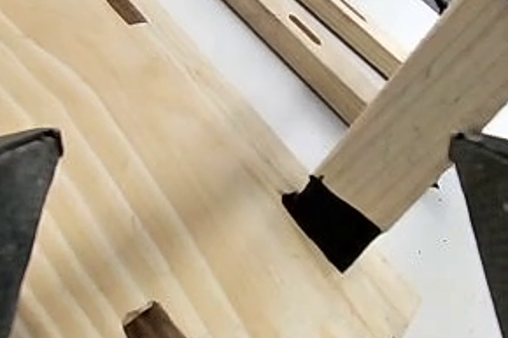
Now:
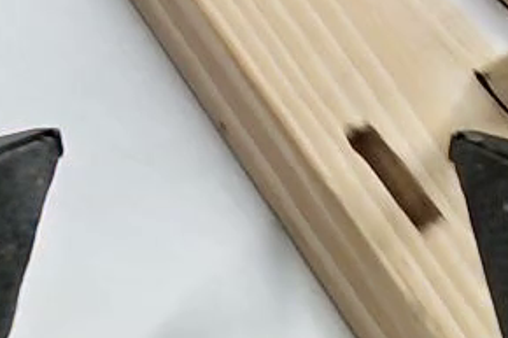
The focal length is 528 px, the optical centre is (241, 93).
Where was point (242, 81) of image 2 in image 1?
out of view
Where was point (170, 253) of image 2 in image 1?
out of view
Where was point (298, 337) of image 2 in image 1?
out of view
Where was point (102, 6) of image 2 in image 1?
out of view
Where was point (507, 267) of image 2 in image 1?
on the gripper
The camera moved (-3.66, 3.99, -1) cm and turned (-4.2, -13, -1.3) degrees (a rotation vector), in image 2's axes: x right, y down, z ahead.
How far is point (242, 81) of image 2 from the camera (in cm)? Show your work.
Match in image 1: out of view, so can't triangulate
Estimated depth ≈ 16.0 cm
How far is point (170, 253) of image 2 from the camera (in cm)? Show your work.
Match in image 1: out of view, so can't triangulate
Estimated depth ≈ 14.1 cm
